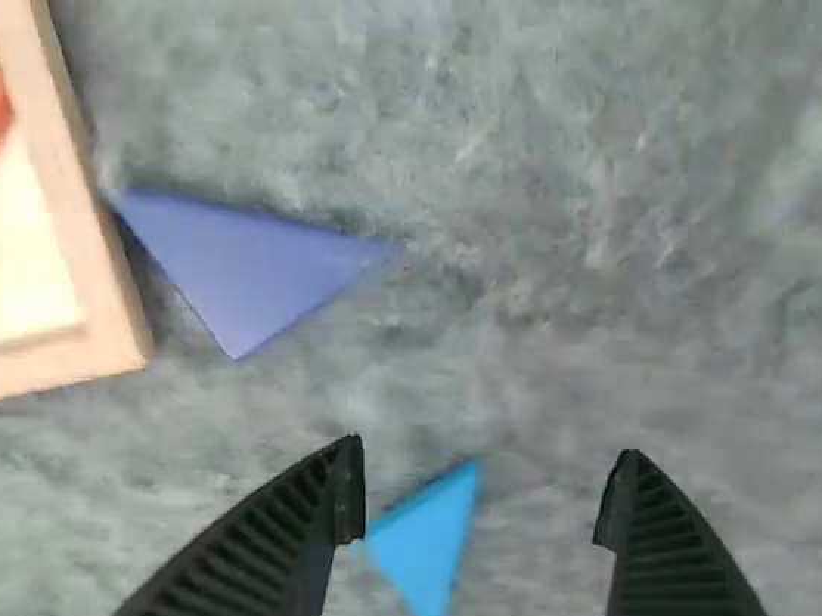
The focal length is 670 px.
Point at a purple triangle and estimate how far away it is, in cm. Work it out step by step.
Location: (251, 274)
Edges: (230, 355), (260, 215)
Span in the image = √((260 - 230)² + (355 - 215)²) = 143 px
Actual span ≈ 3.3 cm
Distance = focal length · actual span / span in the image = 670 · 3.3 / 143 = 15.5 cm
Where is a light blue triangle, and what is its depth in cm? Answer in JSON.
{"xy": [415, 542], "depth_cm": 16.6}
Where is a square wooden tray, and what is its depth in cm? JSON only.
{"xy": [39, 309], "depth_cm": 15.8}
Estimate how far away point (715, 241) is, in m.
0.153
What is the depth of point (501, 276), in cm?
15.6
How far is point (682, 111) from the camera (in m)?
0.146
